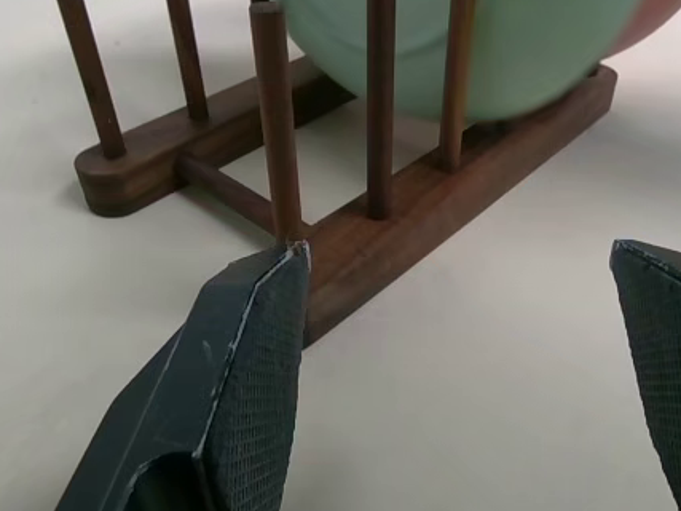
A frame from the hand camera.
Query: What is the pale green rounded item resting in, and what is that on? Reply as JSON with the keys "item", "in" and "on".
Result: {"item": "pale green rounded item", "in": "brown wooden rack", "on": "white surface"}
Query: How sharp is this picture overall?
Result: It is somewhat soft and grainy, with slight blur in places.
Query: Compute the depth of the rack at <372, 221> in camera coordinates. [millimeters]
Result: It's 202 millimetres away.
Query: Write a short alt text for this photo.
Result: A gripper's dark fingers near a brown wooden rack holding a pale green rounded item on a white surface.
Query: Any idea how far the spot at pixel <445, 107> is from the rack at <372, 221>, in millimeters?
Result: approx 47 millimetres
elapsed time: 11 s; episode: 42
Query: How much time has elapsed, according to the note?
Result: 11 seconds
